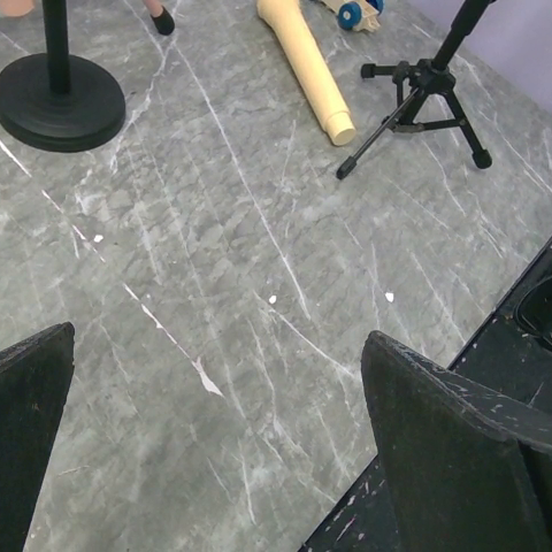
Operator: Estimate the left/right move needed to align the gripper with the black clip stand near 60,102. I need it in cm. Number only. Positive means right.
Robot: -14.5
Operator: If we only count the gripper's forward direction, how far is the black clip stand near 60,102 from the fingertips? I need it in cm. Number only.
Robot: 29.5
